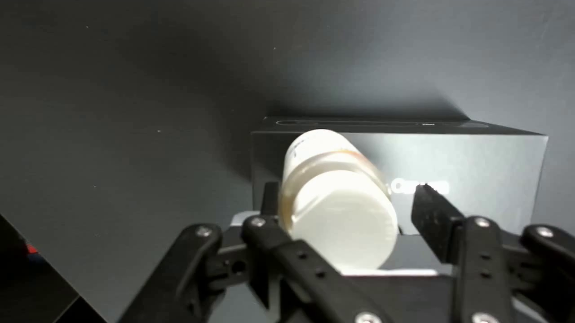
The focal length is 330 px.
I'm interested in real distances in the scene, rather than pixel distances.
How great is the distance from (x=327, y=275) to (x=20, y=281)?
0.912 meters

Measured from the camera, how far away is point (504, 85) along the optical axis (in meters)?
0.316

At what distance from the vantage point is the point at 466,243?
4.01 inches

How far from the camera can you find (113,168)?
0.343m

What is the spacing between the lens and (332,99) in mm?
322

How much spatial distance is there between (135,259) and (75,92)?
0.188 meters

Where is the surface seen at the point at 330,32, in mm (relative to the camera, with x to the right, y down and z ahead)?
(39, -122, 307)

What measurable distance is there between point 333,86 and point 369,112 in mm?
44

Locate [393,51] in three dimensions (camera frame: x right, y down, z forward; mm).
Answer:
(98, -105, 309)

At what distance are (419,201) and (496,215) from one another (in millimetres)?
125

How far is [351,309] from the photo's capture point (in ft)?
0.236

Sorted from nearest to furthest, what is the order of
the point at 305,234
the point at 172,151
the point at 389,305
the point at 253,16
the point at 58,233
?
the point at 389,305, the point at 305,234, the point at 253,16, the point at 172,151, the point at 58,233

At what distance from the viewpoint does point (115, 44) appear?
31.0 cm

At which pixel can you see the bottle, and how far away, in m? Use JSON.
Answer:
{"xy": [343, 220], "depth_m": 0.139}

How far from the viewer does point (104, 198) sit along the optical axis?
1.153ft

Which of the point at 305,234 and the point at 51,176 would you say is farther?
the point at 51,176

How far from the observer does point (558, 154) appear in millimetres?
334

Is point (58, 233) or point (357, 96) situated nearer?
point (357, 96)
